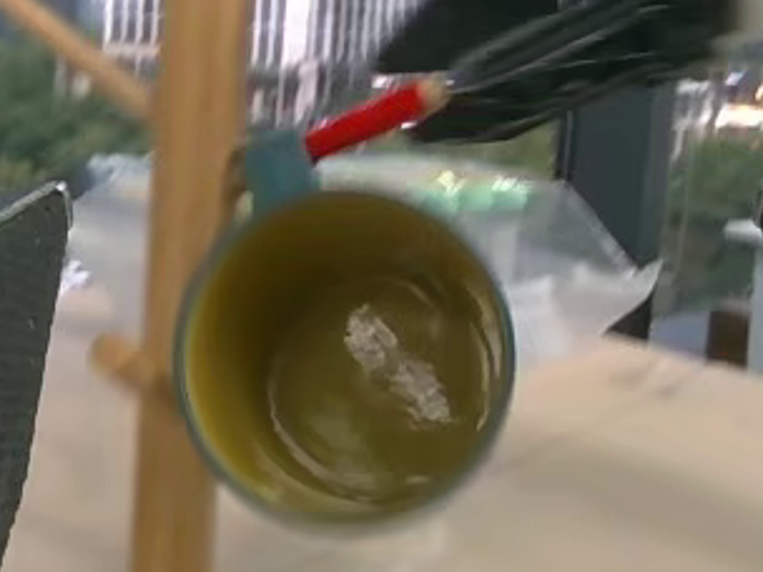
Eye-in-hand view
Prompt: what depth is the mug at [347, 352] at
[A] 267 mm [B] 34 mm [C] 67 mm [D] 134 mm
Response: A

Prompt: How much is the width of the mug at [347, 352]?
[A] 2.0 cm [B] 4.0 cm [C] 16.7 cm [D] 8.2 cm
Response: D

